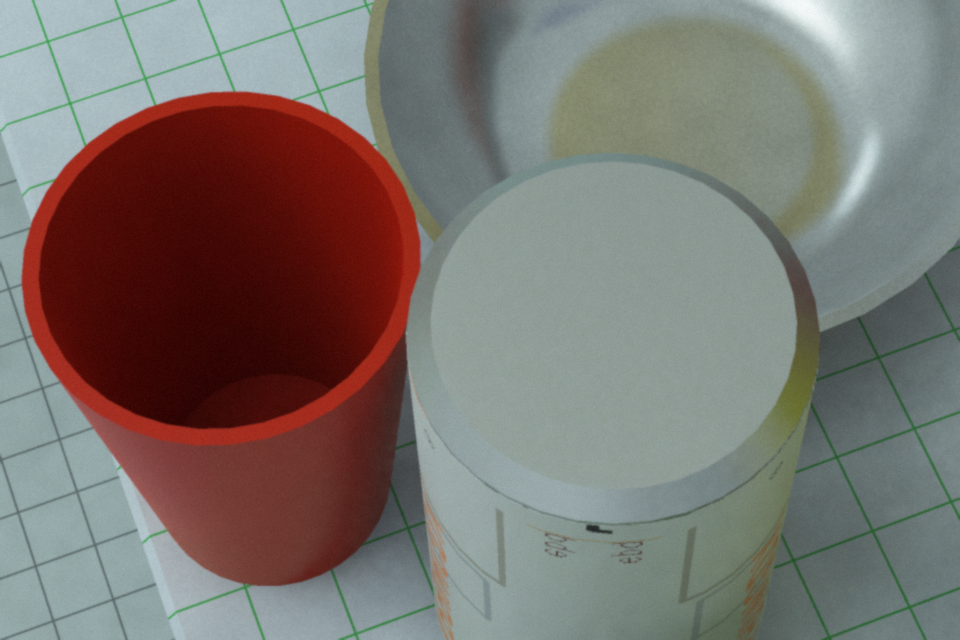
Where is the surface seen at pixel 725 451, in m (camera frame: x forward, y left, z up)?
(0.393, -0.038, -0.020)

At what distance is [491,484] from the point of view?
395mm

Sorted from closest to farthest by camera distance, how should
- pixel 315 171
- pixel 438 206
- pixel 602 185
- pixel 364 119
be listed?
pixel 602 185 < pixel 315 171 < pixel 438 206 < pixel 364 119

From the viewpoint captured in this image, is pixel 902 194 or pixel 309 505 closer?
pixel 309 505

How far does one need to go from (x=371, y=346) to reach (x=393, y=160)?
0.043m

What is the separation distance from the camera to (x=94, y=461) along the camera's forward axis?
1194 millimetres

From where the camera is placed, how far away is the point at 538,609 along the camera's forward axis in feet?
1.420

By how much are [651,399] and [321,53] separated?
0.198 meters

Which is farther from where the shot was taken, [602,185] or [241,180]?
[241,180]

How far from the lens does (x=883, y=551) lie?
0.515 meters

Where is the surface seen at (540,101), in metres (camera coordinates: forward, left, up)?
(0.559, -0.013, 0.048)

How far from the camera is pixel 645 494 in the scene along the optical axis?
39.1cm

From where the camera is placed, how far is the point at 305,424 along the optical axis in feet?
1.399

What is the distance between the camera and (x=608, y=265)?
40.7cm

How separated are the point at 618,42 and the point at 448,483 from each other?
0.180m

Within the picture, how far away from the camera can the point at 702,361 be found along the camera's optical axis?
0.399 metres

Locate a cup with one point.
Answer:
(234, 323)

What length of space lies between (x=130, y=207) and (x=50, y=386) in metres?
0.759
